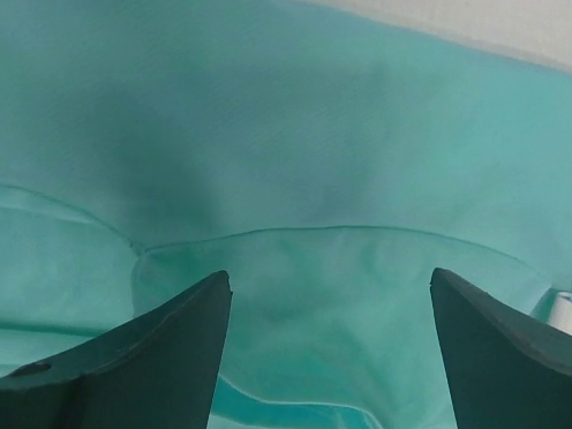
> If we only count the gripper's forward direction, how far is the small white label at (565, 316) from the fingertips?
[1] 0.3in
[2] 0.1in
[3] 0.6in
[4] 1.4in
4
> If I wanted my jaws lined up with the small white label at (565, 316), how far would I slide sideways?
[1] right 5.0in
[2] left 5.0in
1
